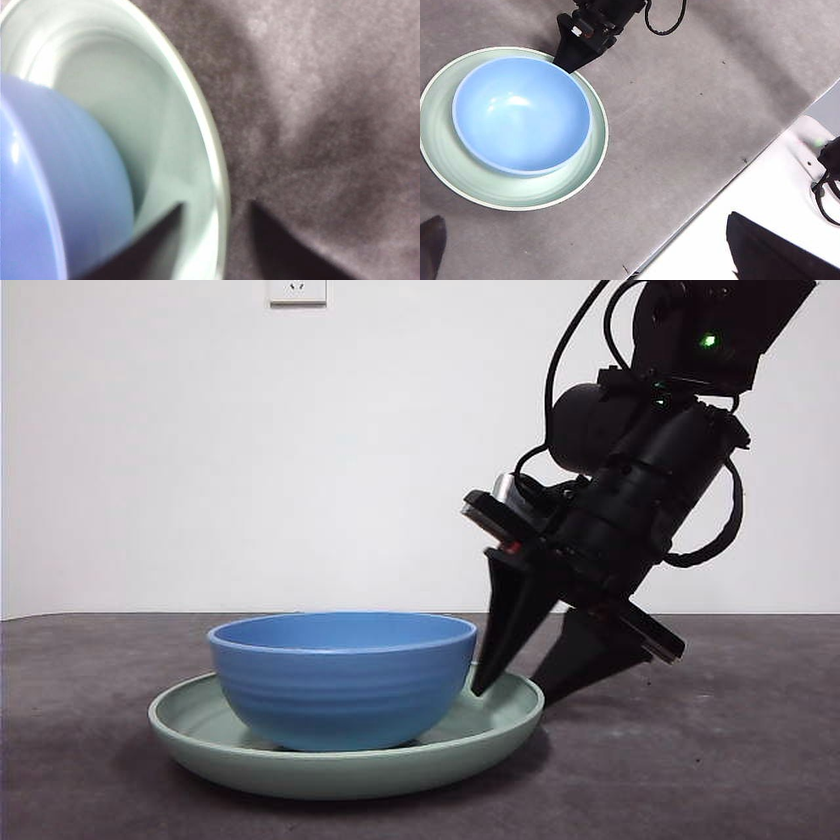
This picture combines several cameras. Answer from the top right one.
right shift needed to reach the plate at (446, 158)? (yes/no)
No.
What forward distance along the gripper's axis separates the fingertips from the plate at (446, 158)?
246mm.
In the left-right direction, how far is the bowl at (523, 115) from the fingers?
Left: 74mm.
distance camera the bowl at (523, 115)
437mm.
